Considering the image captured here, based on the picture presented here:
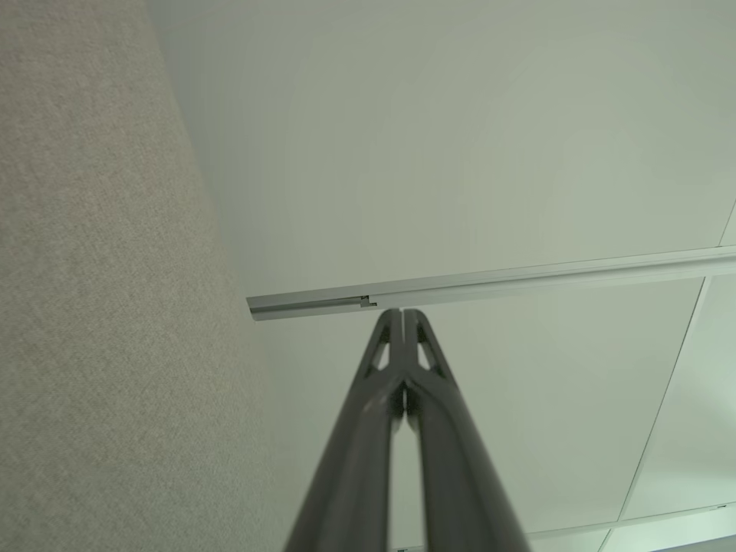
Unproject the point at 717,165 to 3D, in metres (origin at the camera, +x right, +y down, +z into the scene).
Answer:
(0.625, -0.200, 0.598)

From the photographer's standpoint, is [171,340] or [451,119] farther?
[451,119]

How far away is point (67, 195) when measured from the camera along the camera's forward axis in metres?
0.209

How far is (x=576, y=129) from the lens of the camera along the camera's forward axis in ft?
1.934

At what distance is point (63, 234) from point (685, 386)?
123.5cm

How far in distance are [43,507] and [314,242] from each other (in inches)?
22.72

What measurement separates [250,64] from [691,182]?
771 millimetres

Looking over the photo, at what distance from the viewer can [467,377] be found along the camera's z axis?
864 millimetres

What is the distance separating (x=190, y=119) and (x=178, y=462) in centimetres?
53.1

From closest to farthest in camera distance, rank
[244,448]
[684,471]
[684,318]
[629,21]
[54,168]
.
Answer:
[54,168]
[244,448]
[629,21]
[684,318]
[684,471]

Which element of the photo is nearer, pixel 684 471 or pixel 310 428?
pixel 310 428

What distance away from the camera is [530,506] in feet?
3.765

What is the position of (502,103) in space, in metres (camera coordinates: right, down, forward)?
(0.213, -0.275, 0.583)

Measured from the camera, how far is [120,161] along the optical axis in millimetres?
257

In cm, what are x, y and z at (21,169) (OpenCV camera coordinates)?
(-15.8, -4.9, 18.4)

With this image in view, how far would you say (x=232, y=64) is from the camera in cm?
58.2

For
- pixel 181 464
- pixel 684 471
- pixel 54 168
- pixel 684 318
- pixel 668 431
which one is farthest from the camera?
pixel 684 471

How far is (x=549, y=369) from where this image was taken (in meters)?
0.854

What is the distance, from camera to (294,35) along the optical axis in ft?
1.849

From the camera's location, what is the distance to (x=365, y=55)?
1.875ft

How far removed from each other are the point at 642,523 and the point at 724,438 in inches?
17.04

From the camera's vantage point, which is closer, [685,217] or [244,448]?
[244,448]

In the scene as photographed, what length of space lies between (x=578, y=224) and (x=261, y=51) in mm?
605
